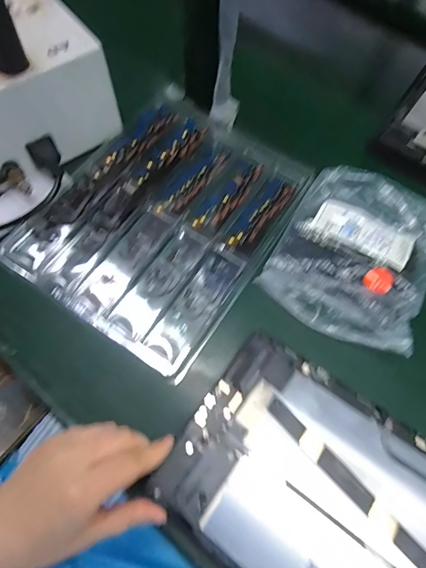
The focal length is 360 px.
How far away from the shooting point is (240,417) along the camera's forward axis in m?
0.269

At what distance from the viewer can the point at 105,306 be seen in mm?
331

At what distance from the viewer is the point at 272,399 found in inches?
10.86

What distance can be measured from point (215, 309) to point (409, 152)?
0.954ft

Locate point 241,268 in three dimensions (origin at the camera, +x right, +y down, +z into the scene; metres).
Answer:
(0.028, -0.015, 0.351)

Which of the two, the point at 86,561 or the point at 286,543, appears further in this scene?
the point at 86,561

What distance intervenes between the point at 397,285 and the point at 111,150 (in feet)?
1.099

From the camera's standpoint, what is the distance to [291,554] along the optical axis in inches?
9.02

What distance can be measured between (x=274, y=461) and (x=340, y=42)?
1.068 meters

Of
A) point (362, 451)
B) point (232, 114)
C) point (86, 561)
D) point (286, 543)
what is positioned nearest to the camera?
point (286, 543)

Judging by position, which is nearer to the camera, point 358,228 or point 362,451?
point 362,451

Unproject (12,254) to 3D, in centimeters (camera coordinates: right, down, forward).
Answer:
(-20.1, -3.0, 35.3)

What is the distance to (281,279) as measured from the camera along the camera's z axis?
348 millimetres

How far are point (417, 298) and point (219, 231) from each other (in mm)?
203

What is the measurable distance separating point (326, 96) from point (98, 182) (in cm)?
90.1

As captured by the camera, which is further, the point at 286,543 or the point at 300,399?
the point at 300,399

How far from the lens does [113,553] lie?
13.68 inches

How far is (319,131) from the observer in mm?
1100

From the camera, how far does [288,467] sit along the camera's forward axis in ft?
0.827

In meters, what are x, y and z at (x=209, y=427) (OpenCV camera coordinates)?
(-0.003, 0.108, 0.265)

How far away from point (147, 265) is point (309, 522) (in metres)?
0.248

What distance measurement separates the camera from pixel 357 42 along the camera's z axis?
950 mm

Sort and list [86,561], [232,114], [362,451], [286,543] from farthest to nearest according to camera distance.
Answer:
[232,114]
[86,561]
[362,451]
[286,543]
